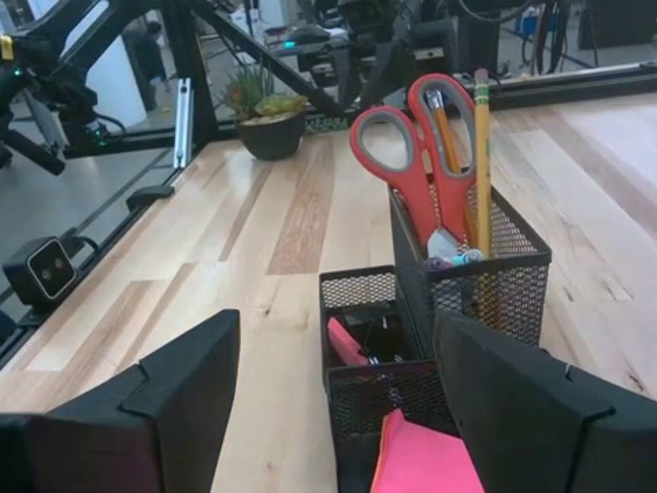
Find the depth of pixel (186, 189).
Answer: Roughly 22.9 inches from the viewpoint.
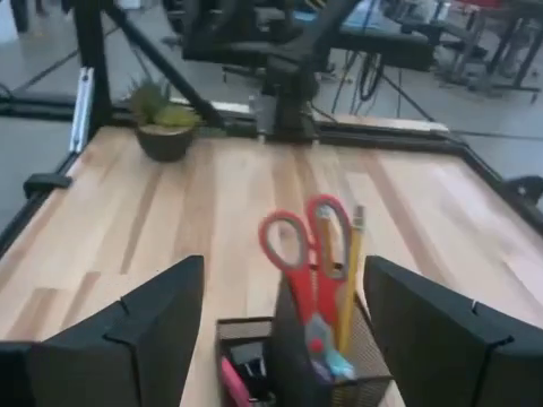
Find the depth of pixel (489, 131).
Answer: Roughly 134.7 inches from the viewpoint.
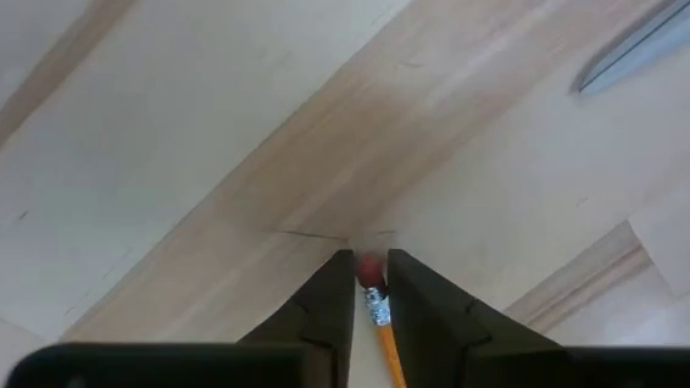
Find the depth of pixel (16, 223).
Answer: Roughly 3.3 inches from the viewpoint.
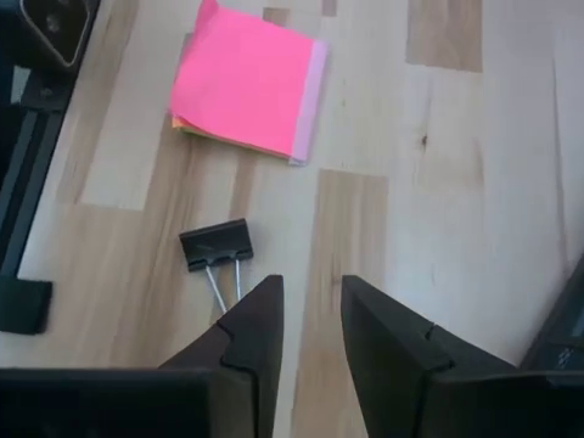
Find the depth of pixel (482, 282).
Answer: Roughly 8.0 inches from the viewpoint.
